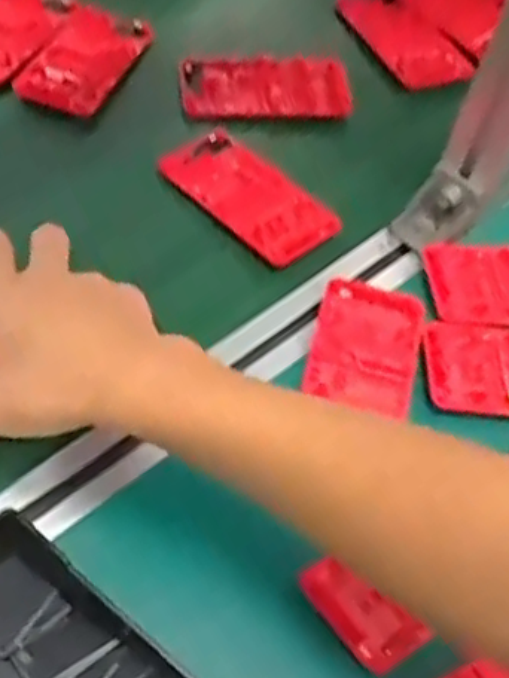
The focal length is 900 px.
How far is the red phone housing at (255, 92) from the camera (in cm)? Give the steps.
Endpoints: (179, 87), (349, 87)
Actual span ≈ 12.5 cm
Span in pixels = 349 - 179 = 170 px
Depth = focal length · actual span / span in pixels = 900 · 12.5 / 170 = 66.2 cm
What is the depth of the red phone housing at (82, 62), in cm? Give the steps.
Endpoints: (13, 90), (153, 31)
Actual span ≈ 11.1 cm
Span in pixels = √((153 - 13)² + (90 - 31)²) = 152 px
Depth = focal length · actual span / span in pixels = 900 · 11.1 / 152 = 65.7 cm
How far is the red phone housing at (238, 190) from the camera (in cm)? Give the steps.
Endpoints: (183, 145), (314, 248)
Actual span ≈ 11.2 cm
Span in pixels = √((314 - 183)² + (248 - 145)²) = 167 px
Depth = focal length · actual span / span in pixels = 900 · 11.2 / 167 = 60.4 cm
